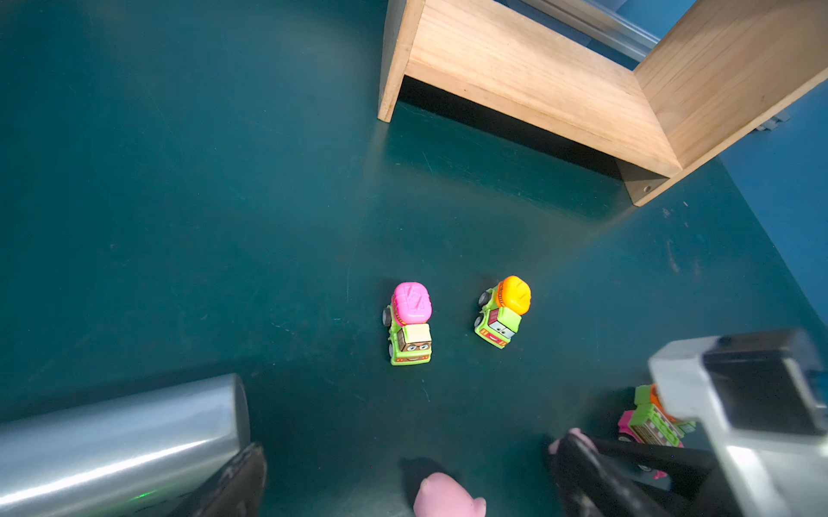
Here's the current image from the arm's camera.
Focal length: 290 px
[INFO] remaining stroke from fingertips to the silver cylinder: 15 mm.
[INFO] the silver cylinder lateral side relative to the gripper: Left.
